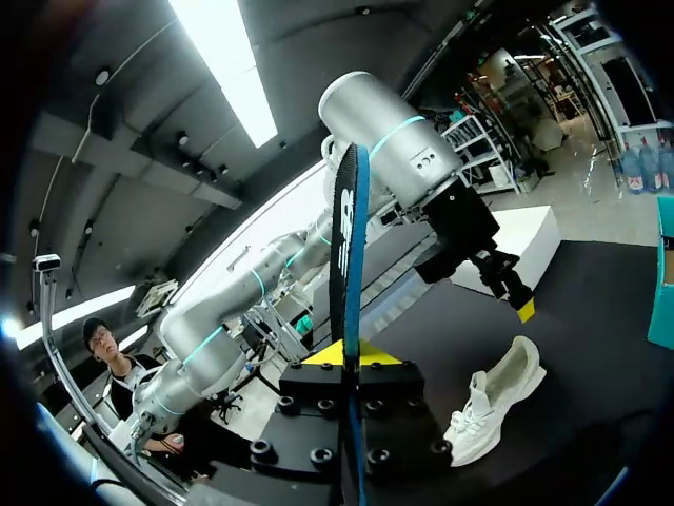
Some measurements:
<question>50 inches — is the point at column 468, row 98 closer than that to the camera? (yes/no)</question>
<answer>No</answer>
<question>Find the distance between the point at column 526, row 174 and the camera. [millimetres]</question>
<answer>Roughly 2366 millimetres</answer>
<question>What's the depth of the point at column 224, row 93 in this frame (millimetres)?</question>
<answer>Roughly 1018 millimetres</answer>
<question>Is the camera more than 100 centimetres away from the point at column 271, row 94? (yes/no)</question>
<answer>Yes</answer>
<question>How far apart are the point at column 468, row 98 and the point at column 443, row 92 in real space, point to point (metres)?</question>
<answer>Roughly 0.424 metres</answer>
